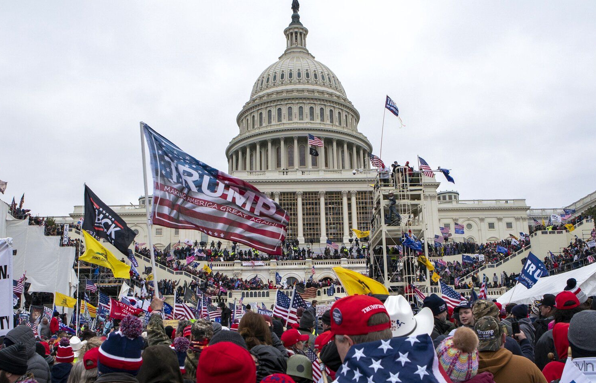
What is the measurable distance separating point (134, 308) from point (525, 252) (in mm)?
38780

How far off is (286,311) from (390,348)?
33.3ft

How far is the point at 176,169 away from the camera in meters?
12.1

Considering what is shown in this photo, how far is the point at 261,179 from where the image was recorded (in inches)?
2787

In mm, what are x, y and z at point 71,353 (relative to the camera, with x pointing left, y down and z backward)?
(2759, 1969, -7081)

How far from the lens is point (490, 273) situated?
4564 centimetres

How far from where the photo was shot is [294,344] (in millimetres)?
7707

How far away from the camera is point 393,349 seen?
3135 mm

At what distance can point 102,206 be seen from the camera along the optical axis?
1660cm

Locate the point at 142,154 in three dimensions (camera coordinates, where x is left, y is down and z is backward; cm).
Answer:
(313, -74, -1168)

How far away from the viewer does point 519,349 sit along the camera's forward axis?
21.5ft

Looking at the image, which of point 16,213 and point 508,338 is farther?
point 16,213

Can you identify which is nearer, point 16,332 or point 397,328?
point 397,328

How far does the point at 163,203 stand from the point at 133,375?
743cm

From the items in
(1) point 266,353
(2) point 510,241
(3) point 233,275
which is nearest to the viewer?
(1) point 266,353

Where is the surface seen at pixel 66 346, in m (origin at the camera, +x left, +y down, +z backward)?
(2.88, 1.93, -7.21)

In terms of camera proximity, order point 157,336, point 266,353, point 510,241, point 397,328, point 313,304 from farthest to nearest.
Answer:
point 510,241 > point 313,304 > point 157,336 > point 266,353 > point 397,328

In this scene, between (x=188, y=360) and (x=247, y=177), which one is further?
(x=247, y=177)

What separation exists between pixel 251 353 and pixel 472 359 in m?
2.29

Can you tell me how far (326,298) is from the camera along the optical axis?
1511 inches

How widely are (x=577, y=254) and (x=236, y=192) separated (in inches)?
1218

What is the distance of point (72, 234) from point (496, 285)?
41.8m

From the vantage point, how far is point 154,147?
1203cm
